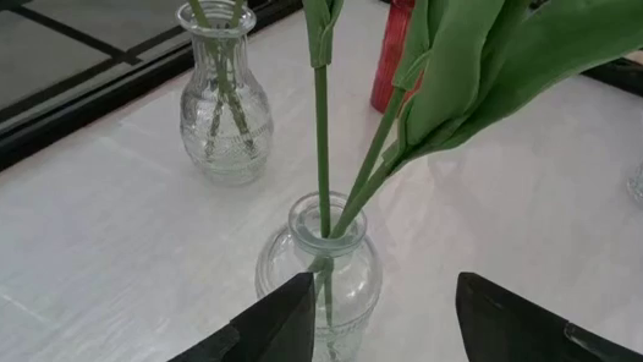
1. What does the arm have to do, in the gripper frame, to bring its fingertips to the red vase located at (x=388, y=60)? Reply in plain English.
It's 1.1 inches to the right, 2.9 inches up and 13.7 inches forward.
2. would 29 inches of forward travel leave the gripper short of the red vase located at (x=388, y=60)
No
